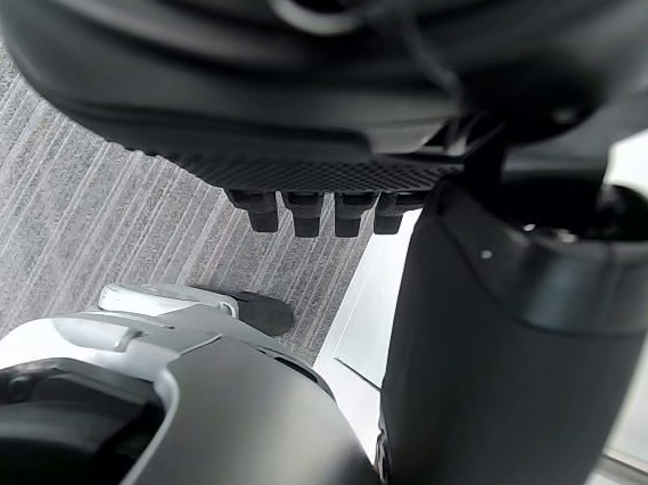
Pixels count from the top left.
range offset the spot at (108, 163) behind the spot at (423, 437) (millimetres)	516
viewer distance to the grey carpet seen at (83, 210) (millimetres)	562
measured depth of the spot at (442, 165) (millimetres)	66
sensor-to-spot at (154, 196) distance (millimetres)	586
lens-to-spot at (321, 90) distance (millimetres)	49
